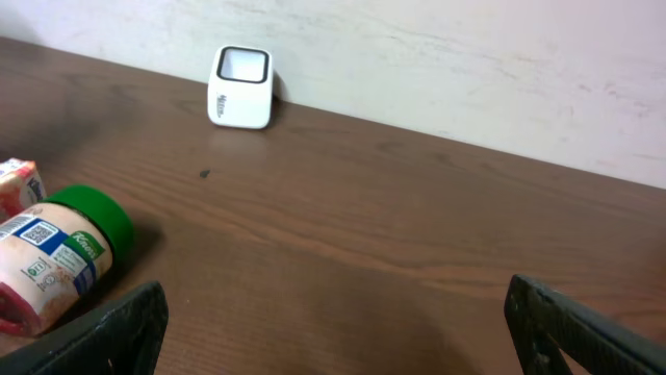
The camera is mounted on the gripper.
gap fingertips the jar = 203 mm
